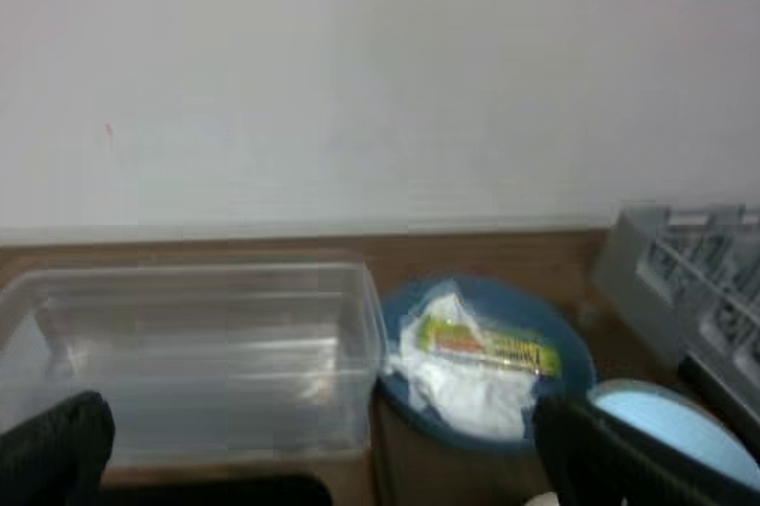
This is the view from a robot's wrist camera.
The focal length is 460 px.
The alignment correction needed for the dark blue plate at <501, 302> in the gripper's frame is 193 mm to the right and 190 mm down.
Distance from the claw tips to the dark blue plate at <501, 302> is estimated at 439 mm.
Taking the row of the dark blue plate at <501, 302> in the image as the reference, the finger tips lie below it.
